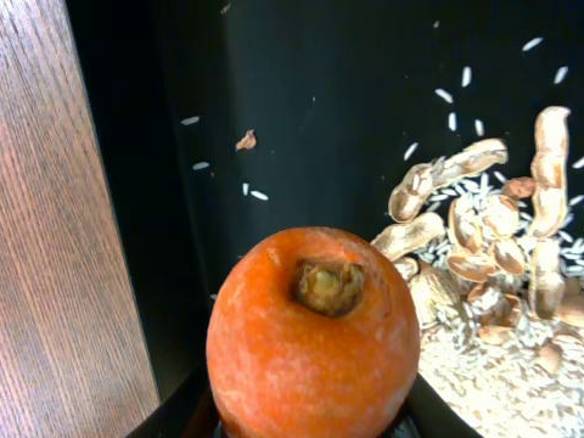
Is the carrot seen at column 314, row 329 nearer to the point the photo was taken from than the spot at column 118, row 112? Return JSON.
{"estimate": true}
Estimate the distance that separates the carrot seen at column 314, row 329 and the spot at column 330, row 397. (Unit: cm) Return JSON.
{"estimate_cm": 1.0}
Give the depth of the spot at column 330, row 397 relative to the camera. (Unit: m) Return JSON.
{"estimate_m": 0.060}
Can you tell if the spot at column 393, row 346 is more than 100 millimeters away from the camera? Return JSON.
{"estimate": false}
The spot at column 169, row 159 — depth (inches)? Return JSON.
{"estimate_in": 5.9}
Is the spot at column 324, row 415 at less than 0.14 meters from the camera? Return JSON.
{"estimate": true}
